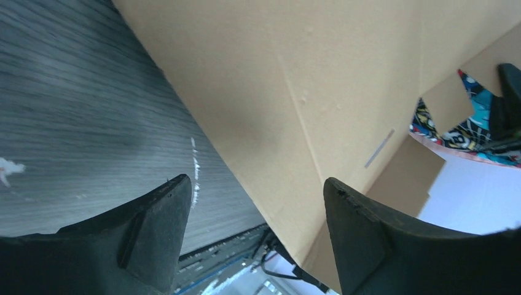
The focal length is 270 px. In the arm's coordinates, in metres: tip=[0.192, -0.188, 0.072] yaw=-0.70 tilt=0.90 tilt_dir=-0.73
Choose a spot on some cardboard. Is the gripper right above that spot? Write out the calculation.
Cardboard: at (357, 69)
Spot straight below the gripper: (186, 133)
Offset right in the image ~ 0.128 m
Offset up in the image ~ 0.005 m
Image right, in the arm's axes = (cos(yaw), sin(yaw)) = (cos(-0.70), sin(-0.70)) = (0.765, -0.644)
Image up, in the arm's axes = (-sin(yaw), cos(yaw)) = (0.644, 0.765)
Move = offset right * image right + offset up * image up = 0.128 * (0.765, -0.644) + 0.005 * (0.644, 0.765) = (0.101, -0.079) m
Goal = tip + move = (0.192, -0.188) + (0.101, -0.079) = (0.293, -0.267) m
Distance to move = sqrt(0.101**2 + (-0.079)**2) = 0.128 m
Lined up (within 0.02 m)? 0.128 >= 0.02, so no
